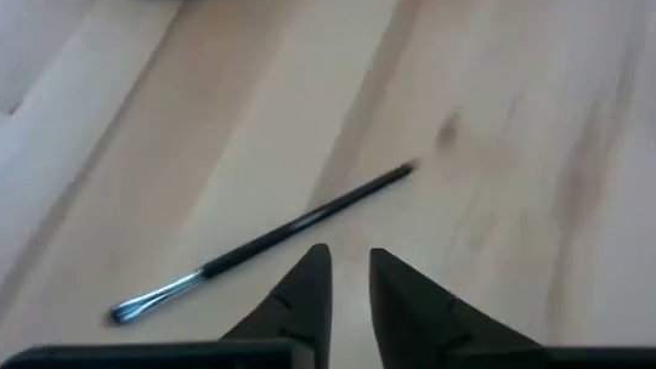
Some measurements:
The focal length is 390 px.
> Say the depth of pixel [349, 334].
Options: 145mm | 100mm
145mm
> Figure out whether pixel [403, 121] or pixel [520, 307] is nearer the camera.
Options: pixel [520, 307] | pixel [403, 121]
pixel [520, 307]
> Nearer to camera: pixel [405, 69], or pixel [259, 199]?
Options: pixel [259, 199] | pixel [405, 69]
pixel [259, 199]
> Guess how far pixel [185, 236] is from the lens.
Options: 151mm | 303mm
151mm
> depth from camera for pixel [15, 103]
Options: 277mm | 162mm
162mm
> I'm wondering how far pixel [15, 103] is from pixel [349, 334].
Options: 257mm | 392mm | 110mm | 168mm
168mm
